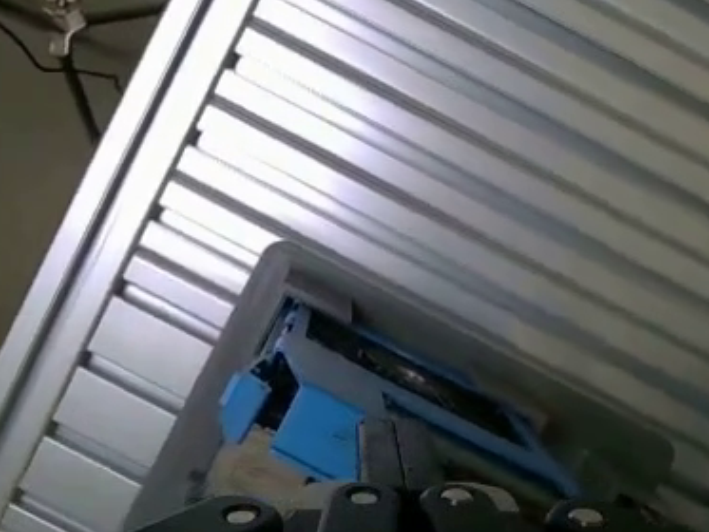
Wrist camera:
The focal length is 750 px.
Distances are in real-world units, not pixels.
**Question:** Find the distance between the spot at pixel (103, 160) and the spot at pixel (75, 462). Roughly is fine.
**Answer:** 0.15 m.

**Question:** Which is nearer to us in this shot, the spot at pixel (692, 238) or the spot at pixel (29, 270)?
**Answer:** The spot at pixel (692, 238).

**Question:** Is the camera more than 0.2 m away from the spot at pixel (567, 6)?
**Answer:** Yes.

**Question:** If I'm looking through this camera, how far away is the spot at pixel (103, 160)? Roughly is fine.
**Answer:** 0.35 m.

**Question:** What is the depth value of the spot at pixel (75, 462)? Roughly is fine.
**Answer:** 0.37 m.

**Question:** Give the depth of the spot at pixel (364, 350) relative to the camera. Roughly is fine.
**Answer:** 0.29 m.

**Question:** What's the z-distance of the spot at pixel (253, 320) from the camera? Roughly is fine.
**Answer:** 0.35 m.

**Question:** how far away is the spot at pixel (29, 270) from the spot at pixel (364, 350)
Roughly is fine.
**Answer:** 1.06 m.

